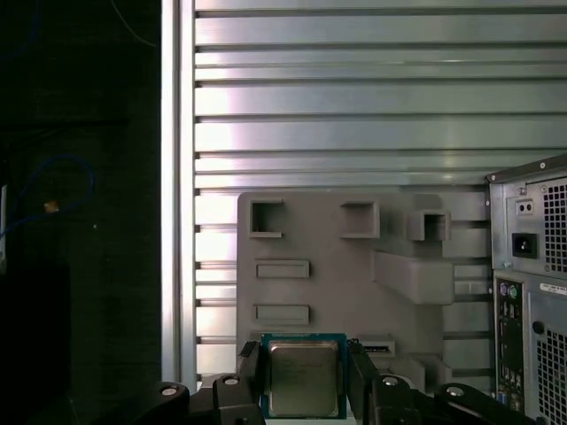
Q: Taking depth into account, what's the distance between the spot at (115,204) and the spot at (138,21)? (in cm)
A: 67.1
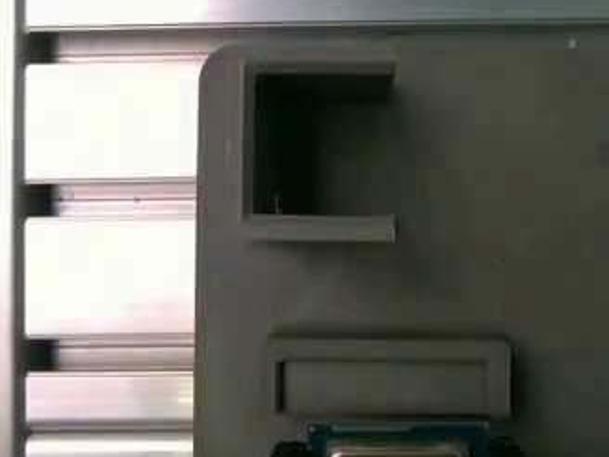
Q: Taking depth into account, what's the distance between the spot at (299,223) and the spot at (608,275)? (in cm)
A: 8.4
